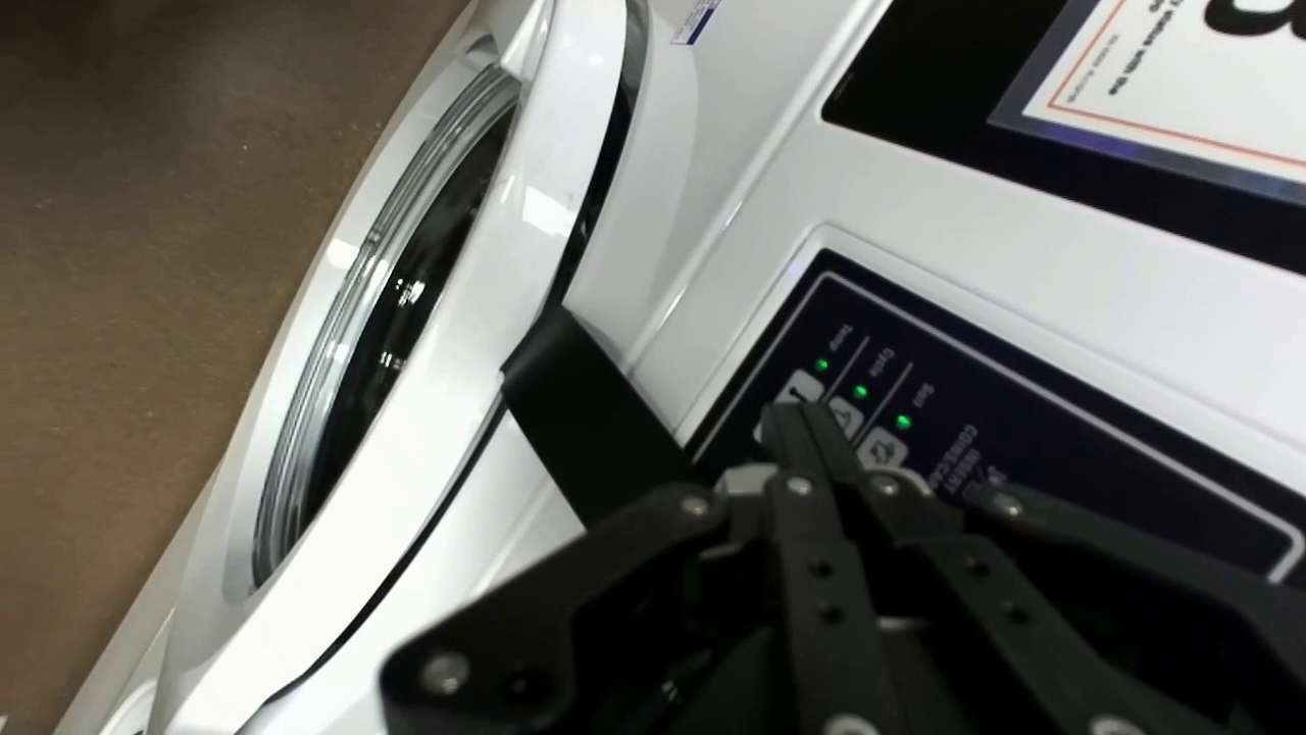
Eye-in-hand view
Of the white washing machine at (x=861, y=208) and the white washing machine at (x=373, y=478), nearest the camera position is the white washing machine at (x=861, y=208).
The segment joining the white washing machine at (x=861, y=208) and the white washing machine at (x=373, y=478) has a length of 0.235 m.
